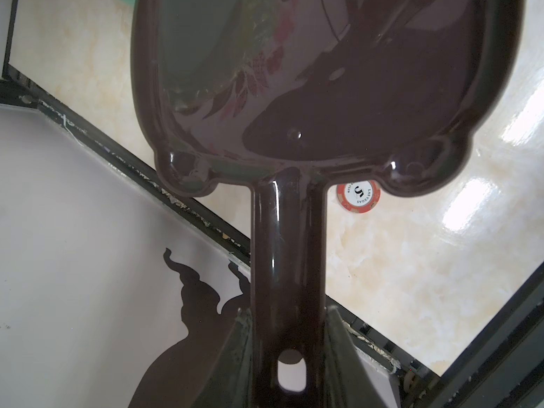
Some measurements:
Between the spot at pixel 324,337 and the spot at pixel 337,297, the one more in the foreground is the spot at pixel 324,337.
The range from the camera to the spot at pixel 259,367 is 6.9 cm.
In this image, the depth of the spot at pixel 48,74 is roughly 35.7 cm.
